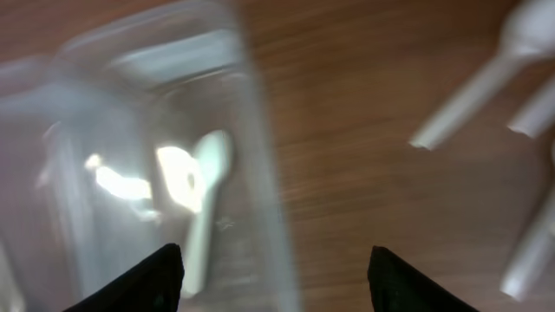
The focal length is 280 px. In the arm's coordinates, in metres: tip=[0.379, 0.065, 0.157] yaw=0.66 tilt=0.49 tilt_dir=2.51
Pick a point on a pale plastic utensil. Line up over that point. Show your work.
Pale plastic utensil: pixel (529, 34)
Going straight down, the gripper lands at: (302, 199)
Offset right in the image ≈ 0.188 m
Offset up in the image ≈ 0.140 m
Image right, in the arm's axes = (cos(yaw), sin(yaw)) = (cos(0.66), sin(0.66)) = (0.790, 0.613)
Image up, in the arm's axes = (-sin(yaw), cos(yaw)) = (-0.613, 0.790)
Move = offset right × image right + offset up × image up = 0.188 × (0.790, 0.613) + 0.140 × (-0.613, 0.790) = (0.063, 0.226) m
Target = tip + move = (0.379, 0.065) + (0.063, 0.226) = (0.442, 0.291) m
Length of the move = √(0.063² + 0.226²) = 0.235 m
Lined up already (within 0.02 m)? 0.235 ≥ 0.02, so no
